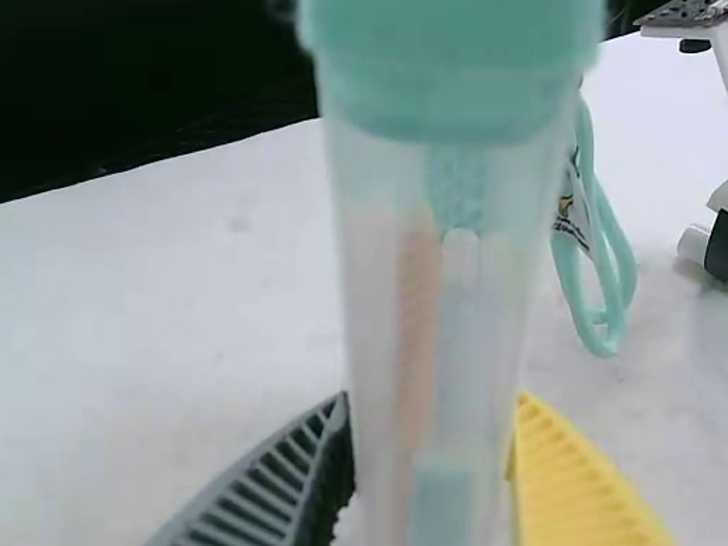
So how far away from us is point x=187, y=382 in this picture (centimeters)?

29.7 centimeters.

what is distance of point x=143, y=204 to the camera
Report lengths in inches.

16.1 inches.

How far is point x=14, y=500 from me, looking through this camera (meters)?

0.257 meters.

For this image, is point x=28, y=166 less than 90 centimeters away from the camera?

Yes.

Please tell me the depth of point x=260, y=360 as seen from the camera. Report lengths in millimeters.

304 millimeters.

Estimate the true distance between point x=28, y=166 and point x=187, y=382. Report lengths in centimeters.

41.4 centimeters.

